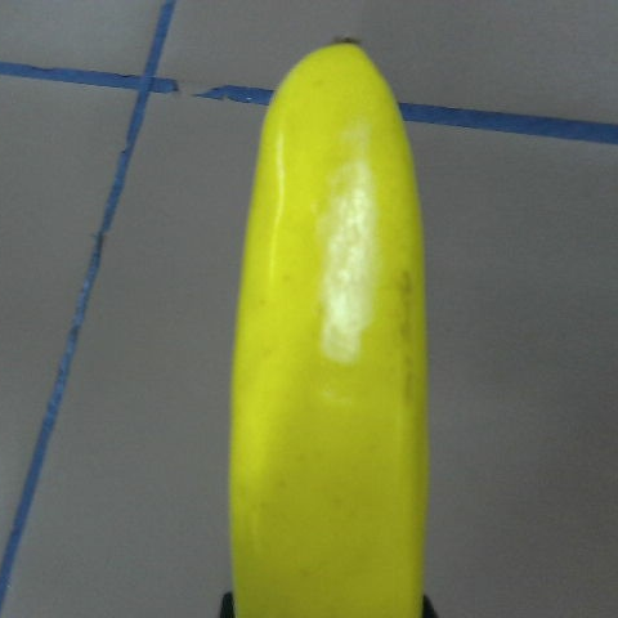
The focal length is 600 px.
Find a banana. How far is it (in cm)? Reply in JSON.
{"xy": [327, 464], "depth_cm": 11.3}
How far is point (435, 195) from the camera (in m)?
0.320
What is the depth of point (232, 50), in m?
0.382
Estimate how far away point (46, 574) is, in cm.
38.1
